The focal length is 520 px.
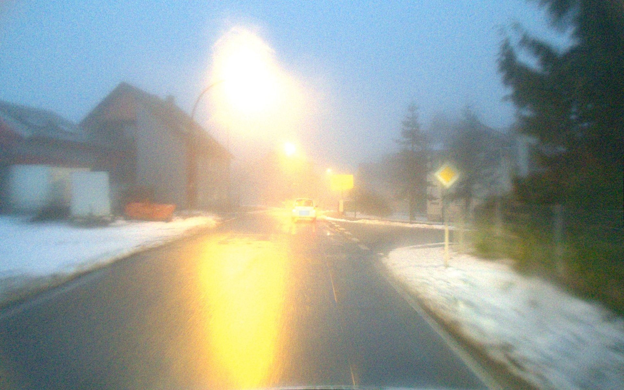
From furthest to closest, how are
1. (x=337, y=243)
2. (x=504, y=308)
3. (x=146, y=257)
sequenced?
1. (x=337, y=243)
2. (x=146, y=257)
3. (x=504, y=308)

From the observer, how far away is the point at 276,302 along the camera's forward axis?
298 inches

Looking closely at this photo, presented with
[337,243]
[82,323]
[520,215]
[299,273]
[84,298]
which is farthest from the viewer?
[337,243]

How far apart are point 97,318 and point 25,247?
1046 cm

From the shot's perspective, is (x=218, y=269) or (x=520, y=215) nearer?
(x=520, y=215)

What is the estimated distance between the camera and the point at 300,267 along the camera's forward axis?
11497mm

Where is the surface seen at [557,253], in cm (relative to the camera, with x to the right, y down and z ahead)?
(373, 91, 813)

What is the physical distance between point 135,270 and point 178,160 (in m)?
38.0

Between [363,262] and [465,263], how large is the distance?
9.20 ft

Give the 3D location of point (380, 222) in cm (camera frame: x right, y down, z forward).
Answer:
(403, 184, 3327)

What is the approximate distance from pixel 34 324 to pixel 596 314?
6.67m

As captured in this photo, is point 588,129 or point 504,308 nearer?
point 504,308

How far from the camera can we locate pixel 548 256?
323 inches

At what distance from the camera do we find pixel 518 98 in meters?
16.1

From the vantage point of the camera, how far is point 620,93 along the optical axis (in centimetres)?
1340

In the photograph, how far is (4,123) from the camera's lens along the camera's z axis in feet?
100

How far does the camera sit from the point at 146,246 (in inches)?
592

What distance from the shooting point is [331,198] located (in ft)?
224

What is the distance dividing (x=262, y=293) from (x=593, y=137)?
10067 mm

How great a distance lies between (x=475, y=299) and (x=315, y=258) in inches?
242

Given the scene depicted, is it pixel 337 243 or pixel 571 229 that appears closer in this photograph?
pixel 571 229

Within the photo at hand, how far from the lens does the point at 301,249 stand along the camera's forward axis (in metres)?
15.6

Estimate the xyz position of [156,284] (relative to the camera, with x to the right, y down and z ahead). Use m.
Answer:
(-2.73, 1.50, 8.92)
